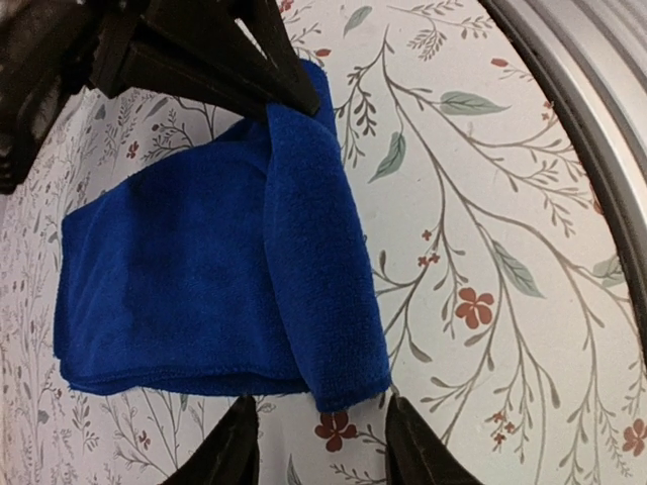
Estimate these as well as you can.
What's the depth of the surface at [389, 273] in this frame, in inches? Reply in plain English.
The estimated depth of the surface at [389, 273] from the camera is 5.6 in.
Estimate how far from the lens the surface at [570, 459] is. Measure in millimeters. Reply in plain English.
Along the camera's viewing axis, the surface at [570, 459] is 90 mm out.
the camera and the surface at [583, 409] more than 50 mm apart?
Yes
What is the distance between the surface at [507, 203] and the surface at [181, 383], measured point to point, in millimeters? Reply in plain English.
Between the surface at [507, 203] and the surface at [181, 383], the distance is 182 mm.
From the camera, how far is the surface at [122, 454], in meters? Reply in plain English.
Measured from the camera, the surface at [122, 454] is 0.179 m away.
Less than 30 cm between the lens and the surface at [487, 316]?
Yes
